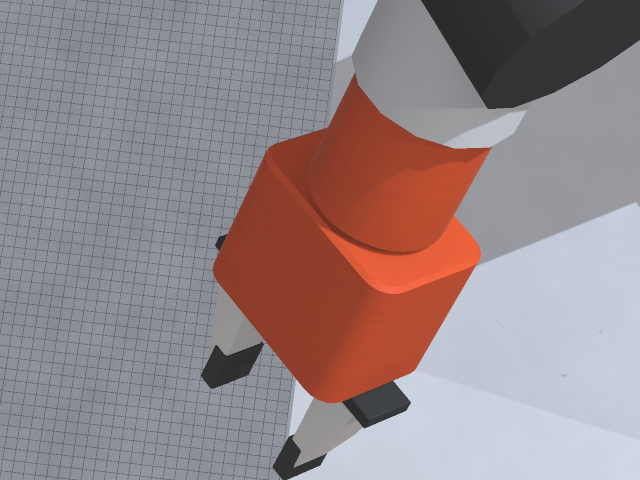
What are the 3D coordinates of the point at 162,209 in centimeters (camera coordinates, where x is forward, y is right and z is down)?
(215.1, -14.6, -2.8)

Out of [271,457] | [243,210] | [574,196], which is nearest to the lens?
[243,210]

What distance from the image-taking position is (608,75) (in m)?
1.299

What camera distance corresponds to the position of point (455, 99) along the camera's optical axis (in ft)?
2.436

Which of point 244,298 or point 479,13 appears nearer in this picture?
point 479,13

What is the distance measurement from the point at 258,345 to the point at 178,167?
127.2cm

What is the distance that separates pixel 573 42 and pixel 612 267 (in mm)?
564

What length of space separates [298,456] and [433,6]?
0.222 m

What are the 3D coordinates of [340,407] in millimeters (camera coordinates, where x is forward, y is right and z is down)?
(843, 7, 61)

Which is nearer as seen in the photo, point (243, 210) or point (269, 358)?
point (243, 210)

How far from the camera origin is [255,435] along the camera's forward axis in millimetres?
2092

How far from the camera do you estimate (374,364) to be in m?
0.824

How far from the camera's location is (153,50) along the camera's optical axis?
7.199ft

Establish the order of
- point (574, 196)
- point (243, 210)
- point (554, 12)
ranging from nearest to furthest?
point (554, 12) < point (243, 210) < point (574, 196)

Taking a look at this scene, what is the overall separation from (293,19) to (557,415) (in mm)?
1017

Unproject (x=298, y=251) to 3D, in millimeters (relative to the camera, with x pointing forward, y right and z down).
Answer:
(811, -8, 4)

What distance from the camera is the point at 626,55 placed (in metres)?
1.302

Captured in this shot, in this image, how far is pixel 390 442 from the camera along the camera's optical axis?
4.071 feet

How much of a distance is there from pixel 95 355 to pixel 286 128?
27.9cm

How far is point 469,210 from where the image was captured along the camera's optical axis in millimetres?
1277

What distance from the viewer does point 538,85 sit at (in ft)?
2.422

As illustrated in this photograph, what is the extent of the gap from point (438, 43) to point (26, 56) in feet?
4.917

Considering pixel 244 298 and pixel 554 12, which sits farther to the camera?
pixel 244 298
